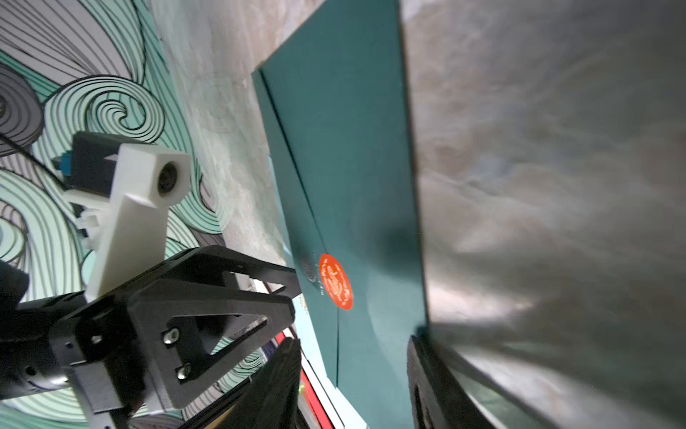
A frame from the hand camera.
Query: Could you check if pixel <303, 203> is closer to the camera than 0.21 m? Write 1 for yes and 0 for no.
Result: 1
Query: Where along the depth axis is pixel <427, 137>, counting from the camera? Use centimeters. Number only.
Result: 6.4
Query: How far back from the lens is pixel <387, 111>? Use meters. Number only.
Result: 0.071
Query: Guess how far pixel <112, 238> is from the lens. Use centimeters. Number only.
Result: 14.3
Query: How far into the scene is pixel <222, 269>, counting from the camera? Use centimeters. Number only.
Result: 19.1
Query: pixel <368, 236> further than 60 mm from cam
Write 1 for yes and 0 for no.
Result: 1
